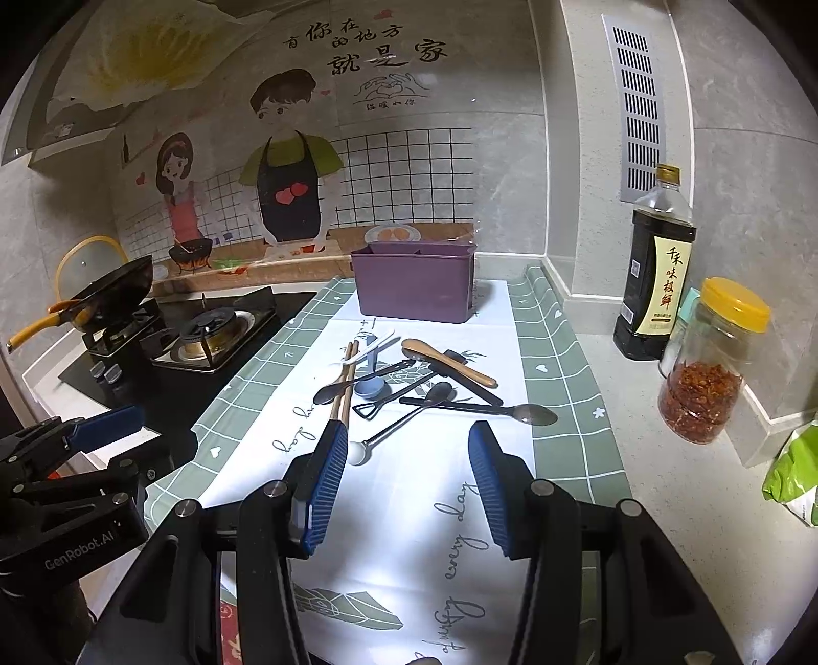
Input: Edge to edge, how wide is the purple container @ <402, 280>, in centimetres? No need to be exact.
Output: 19 centimetres
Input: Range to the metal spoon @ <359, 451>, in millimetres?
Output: 274 millimetres
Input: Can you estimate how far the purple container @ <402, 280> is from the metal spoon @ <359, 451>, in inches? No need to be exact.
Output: 11 inches
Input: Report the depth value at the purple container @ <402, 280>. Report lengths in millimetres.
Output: 467 millimetres
